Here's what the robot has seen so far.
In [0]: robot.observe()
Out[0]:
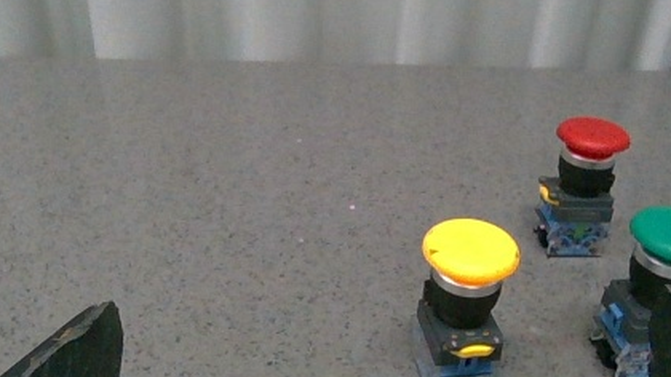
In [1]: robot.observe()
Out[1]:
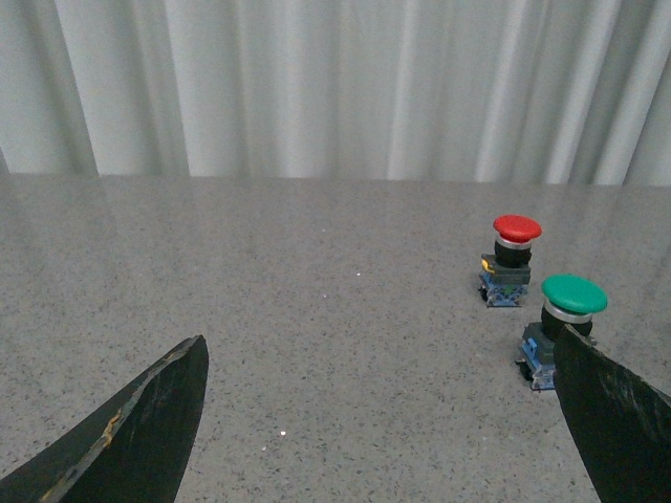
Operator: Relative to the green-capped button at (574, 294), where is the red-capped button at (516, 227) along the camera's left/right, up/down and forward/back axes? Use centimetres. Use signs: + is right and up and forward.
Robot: [-0.4, 4.7, 7.6]
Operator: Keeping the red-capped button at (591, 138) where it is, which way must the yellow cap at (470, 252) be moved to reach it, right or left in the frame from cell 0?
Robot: right
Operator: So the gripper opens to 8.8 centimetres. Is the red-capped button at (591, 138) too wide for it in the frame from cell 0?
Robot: No.
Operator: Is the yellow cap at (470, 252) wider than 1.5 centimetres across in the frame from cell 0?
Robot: Yes.
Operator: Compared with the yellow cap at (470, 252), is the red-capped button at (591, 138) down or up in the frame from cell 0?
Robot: up
